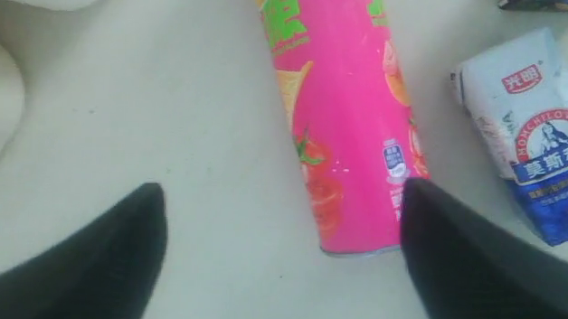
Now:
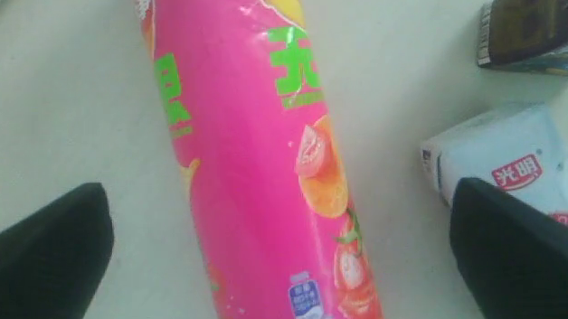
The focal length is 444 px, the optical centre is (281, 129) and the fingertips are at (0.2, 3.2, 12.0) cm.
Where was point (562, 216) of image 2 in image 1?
[557, 111]
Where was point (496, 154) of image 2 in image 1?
[505, 66]
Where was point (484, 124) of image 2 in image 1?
[498, 46]
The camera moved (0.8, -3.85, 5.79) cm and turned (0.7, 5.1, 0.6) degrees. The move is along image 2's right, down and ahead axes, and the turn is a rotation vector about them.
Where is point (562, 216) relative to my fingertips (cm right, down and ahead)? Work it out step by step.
In image 1: (557, 111)
Lens distortion: small
Corrected for the turn = (557, 111) rotated by (-0.7, -5.1, -0.6) degrees = (505, 115)
Shift in y = 115 - 216 = -101 px
Pixels from centre = 115 - 129 = -14 px
Depth = (focal length * move down - pixels from centre * move ahead) / shift = (444 * (-3.85) - (-14) * 5.79) / (-101) = (-1709.4 - (-81.06)) / (-101) = -1628.34 / (-101) = 16.1 cm
Right of the camera: about 10.0 cm
Down from the camera: about 3.1 cm
Offset = (right, down, depth) - fingertips = (10.0, 3.1, 16.1) - (0.2, 3.2, 12.0) = (9.8, -0.1, 4.1) cm
Between the fingers? no
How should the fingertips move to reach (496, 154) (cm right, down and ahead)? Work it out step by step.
In image 1: (505, 66)
Lens distortion: small
Corrected for the turn = (505, 66) rotated by (-0.7, -5.1, -0.6) degrees = (457, 72)
Shift in y = 72 - 154 = -82 px
Pixels from centre = 72 - 129 = -57 px
Depth = (focal length * move down - pixels from centre * move ahead) / shift = (444 * (-3.85) - (-57) * 5.79) / (-82) = (-1709.4 - (-330.03)) / (-82) = -1379.37 / (-82) = 16.8 cm
Right of the camera = (x - centre x) * depth / focal length = (496 - 281) * 16.8 / 444 = 8.1 cm
Down from the camera = (y - centre y) * depth / focal length = (154 - 129) * 16.8 / 444 = 0.9 cm
Offset = (right, down, depth) - fingertips = (8.1, 0.9, 16.8) - (0.2, 3.2, 12.0) = (7.9, -2.3, 4.8) cm
Between the fingers? no
